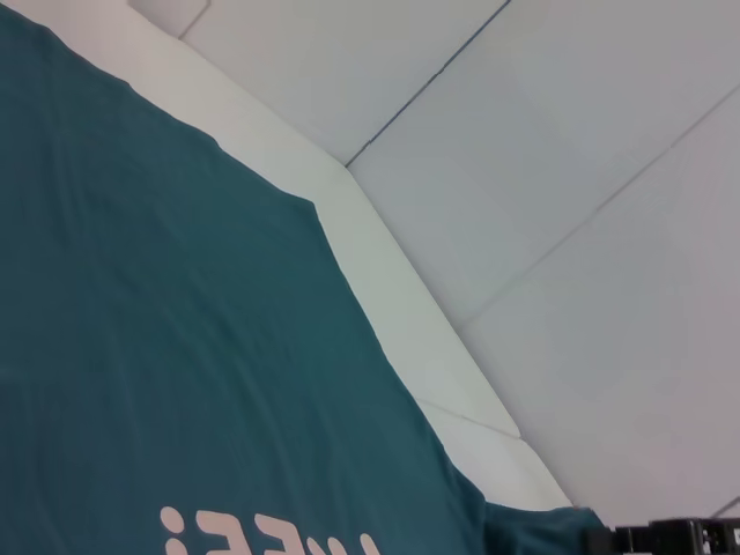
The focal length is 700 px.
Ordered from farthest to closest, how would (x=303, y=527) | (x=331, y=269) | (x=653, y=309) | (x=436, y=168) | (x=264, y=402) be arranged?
(x=436, y=168) → (x=653, y=309) → (x=331, y=269) → (x=264, y=402) → (x=303, y=527)

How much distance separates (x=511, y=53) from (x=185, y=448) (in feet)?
2.976

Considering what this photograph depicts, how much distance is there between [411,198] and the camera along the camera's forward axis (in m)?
1.140

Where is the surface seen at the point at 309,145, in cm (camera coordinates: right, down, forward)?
(-8.5, -22.0, 112.7)

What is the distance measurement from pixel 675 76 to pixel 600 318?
1.086 feet

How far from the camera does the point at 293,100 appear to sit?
109.0cm

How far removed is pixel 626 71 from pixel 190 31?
0.591m

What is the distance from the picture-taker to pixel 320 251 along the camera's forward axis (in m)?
0.766

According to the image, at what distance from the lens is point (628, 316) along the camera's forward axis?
892 millimetres

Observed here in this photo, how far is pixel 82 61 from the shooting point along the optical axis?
2.024 ft

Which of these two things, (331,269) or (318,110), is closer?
(331,269)

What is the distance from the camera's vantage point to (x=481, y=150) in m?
1.081

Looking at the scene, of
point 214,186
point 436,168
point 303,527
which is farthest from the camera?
point 436,168

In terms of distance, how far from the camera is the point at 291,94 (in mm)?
1083

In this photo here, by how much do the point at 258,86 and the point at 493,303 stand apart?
470 mm

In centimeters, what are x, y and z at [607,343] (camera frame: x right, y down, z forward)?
(31.1, 7.9, 89.9)

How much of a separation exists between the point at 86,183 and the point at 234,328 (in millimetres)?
139

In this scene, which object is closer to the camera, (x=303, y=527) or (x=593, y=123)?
(x=303, y=527)

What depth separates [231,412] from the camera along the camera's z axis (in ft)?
1.380

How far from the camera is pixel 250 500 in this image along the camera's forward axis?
37.7 centimetres

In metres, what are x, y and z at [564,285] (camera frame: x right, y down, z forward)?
(0.272, 0.004, 0.951)

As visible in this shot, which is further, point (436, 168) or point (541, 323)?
point (436, 168)

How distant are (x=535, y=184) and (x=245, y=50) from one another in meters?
0.454
